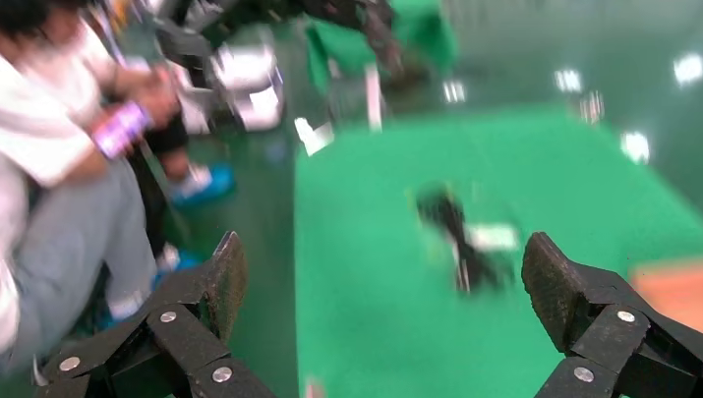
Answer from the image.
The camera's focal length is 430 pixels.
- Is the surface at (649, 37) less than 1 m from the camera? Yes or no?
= no
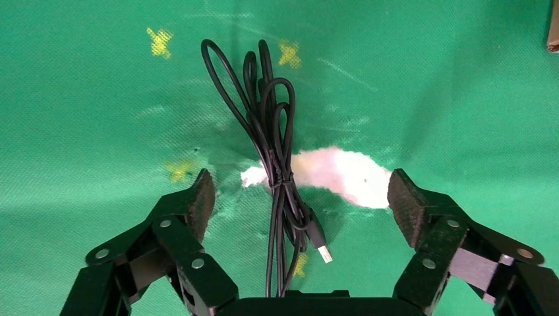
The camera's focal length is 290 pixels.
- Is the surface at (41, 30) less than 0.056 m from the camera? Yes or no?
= no
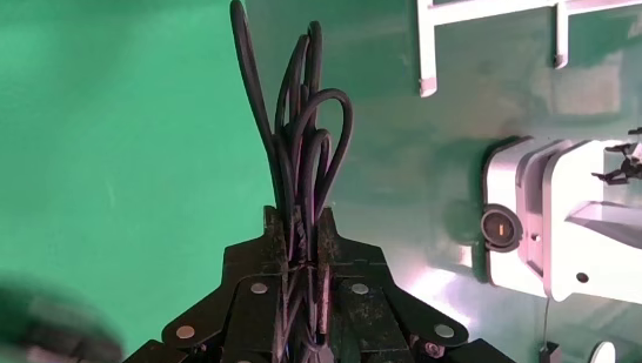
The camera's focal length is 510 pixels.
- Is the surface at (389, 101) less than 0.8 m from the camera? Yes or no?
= yes
